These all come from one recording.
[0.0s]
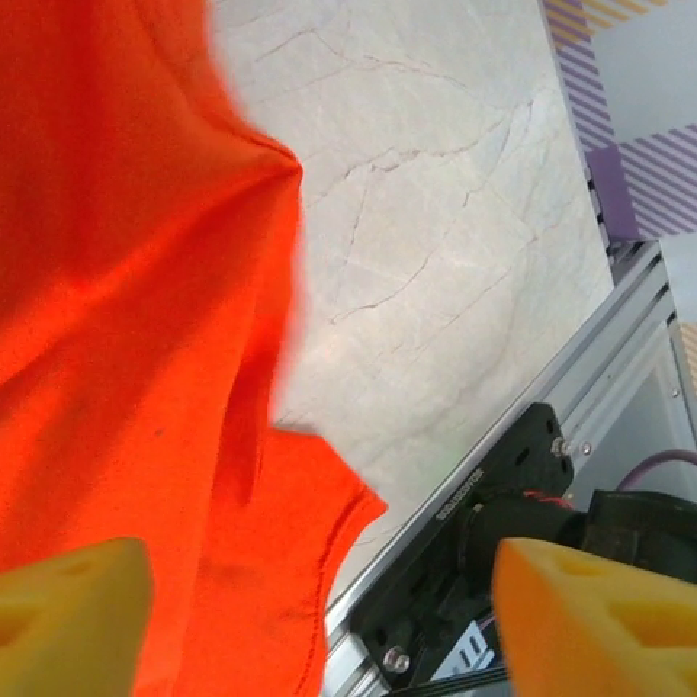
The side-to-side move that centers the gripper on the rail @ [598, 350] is 22 centimetres to the right.
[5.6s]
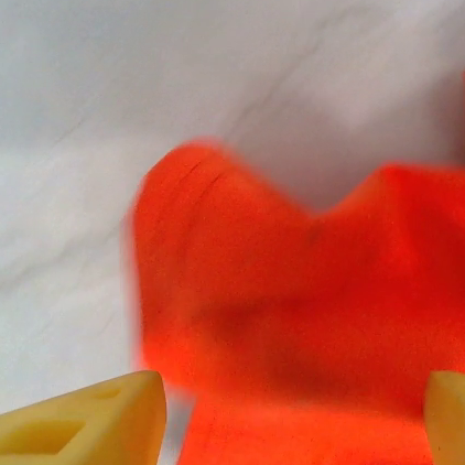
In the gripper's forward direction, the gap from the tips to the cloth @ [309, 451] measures 5 centimetres.
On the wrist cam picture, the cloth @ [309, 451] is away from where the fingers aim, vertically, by 8 centimetres down.
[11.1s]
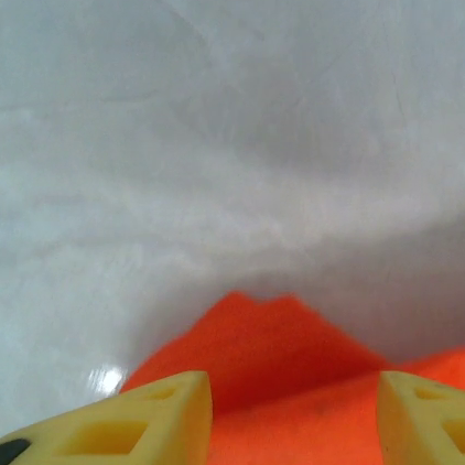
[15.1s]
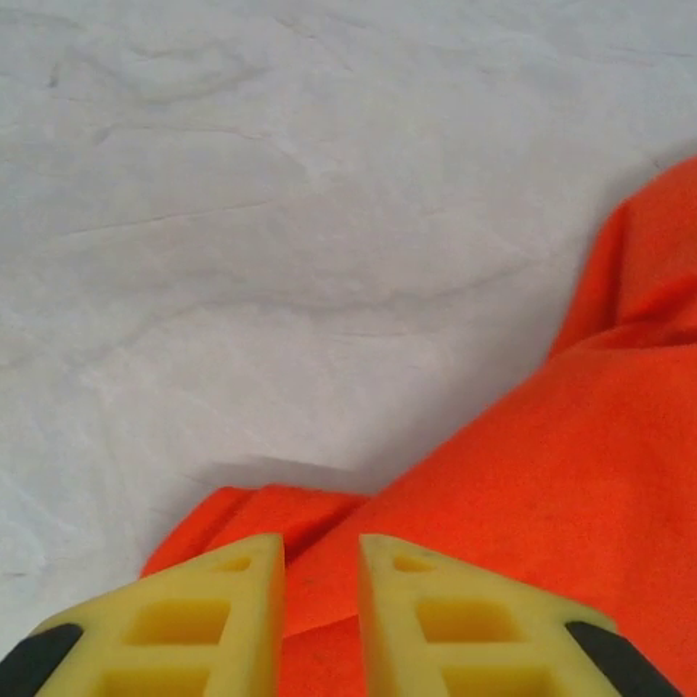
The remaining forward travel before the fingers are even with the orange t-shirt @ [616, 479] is 10 centimetres.
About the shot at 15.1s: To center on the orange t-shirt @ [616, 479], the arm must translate right.
